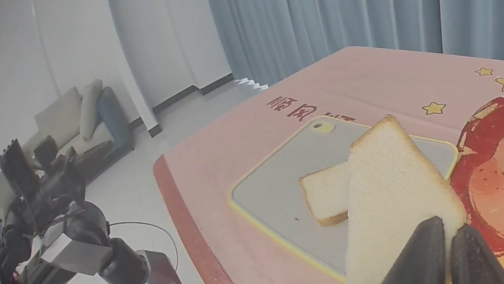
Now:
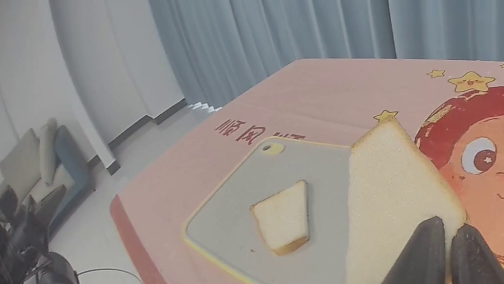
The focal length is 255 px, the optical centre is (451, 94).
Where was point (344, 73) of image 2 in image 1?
[394, 63]
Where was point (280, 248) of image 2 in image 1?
[325, 220]
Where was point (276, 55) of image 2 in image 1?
[325, 40]
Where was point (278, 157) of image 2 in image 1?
[328, 135]
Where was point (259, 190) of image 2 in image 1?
[308, 164]
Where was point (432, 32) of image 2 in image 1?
[480, 30]
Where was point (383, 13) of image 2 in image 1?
[433, 8]
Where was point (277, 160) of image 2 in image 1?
[327, 138]
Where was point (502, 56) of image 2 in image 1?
out of view
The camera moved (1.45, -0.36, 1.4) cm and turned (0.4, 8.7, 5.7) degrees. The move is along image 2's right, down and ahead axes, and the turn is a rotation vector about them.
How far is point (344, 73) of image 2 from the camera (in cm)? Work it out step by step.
In image 1: (394, 63)
Lens distortion: small
With the camera's turn undone = (394, 63) rotated by (-0.4, -8.7, -5.7) degrees = (349, 71)
Shift in x = 349 - 344 = 5 px, too small to triangulate
Depth by eye ≈ 54.9 cm
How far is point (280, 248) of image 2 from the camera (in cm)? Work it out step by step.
In image 1: (325, 220)
Lens distortion: too large to triangulate
Depth by eye ≈ 18.3 cm
